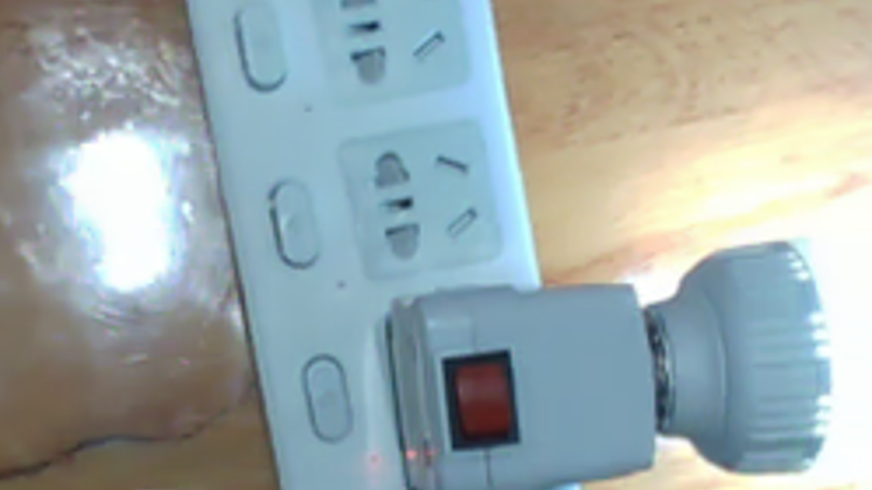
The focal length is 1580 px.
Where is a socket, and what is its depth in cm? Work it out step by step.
Pixel: (414, 169)
Edge pixels: (409, 130), (435, 267)
Size in pixels = √((435 − 409)² + (267 − 130)²) = 139 px
Physical size ≈ 3.3 cm
Distance from the camera = focal length × physical size ÷ size in pixels = 1580 × 3.3 ÷ 139 = 37.5 cm
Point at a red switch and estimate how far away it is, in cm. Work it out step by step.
Pixel: (478, 376)
Edge pixels: (477, 359), (486, 446)
Size in pixels = √((486 − 477)² + (446 − 359)²) = 87 px
Physical size ≈ 1.7 cm
Distance from the camera = focal length × physical size ÷ size in pixels = 1580 × 1.7 ÷ 87 = 30.9 cm
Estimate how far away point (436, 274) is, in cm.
37.1
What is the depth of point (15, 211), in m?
0.398
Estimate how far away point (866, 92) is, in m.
0.404
